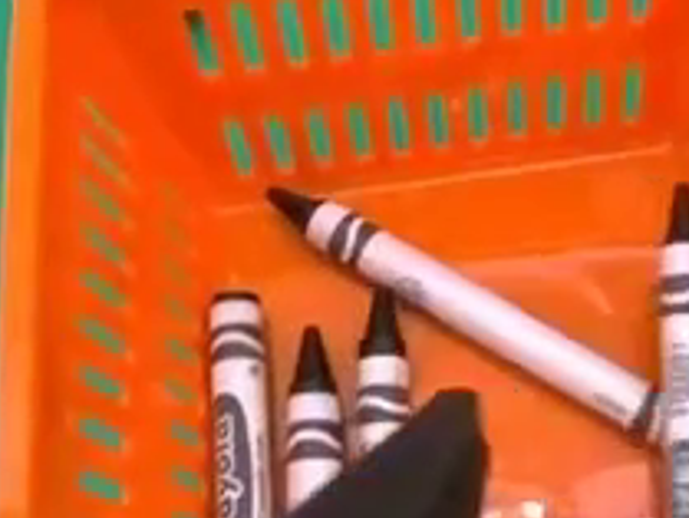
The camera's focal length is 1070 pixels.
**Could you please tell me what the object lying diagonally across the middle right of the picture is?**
It is a black crayon with a white wrapper and dark bands.

**In terms of distance from the camera, does the point at (555, 77) exceed the orange tray near (87, 249)? Return JSON.**
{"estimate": true}

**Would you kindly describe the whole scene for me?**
The photo looks into an orange plastic basket with rows of slots in its walls, through which a green colour shows. Inside are several crayons with white wrappers and dark bands, most with dark tips visible. A dark, angular object reaches in from the bottom edge and is probably part of the gripper.

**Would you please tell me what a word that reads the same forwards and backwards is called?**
A word that reads the same in both directions is called a palindrome.

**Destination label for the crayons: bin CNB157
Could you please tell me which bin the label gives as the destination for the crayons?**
The label gives bin CNB157 as the destination.

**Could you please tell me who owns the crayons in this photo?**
I'm sorry, but the photo doesn't show who owns the crayons.

**I want to know how far the orange basket near (87, 315) is from the camera. Answer in centimeters. Return JSON.**
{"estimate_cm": 15.3}

